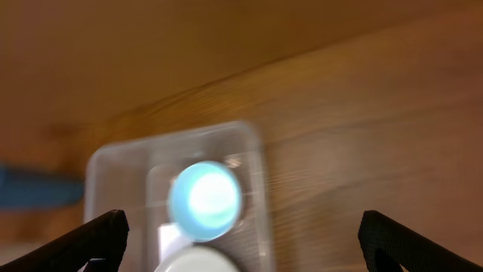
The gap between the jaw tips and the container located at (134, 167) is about 43.1 cm.
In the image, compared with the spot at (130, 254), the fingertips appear higher.
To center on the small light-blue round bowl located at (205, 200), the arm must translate left.
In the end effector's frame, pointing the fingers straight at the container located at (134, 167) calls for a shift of 20.5 cm left and 18.2 cm down.
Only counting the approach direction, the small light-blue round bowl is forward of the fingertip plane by 27.2 cm.
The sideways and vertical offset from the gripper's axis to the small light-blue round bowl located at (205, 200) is 6.1 cm left and 21.3 cm down.
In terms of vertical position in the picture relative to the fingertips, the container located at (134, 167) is further up.
